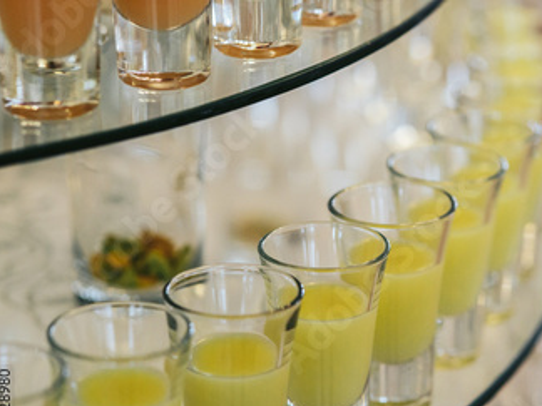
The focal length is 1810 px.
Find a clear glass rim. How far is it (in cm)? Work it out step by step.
Position in the image: (119, 304)
Endpoints: (46, 333), (191, 329)
Span in the image = √((191 − 46)² + (333 − 329)²) = 145 px
Real span ≈ 4.6 cm
Distance = focal length × real span / span in the image = 1810 × 4.6 / 145 = 57.4 cm
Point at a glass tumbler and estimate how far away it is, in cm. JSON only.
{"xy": [238, 388], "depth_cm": 59.6}
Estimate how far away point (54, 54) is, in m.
0.570
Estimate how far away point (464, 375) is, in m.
0.729
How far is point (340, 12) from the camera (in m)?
0.668
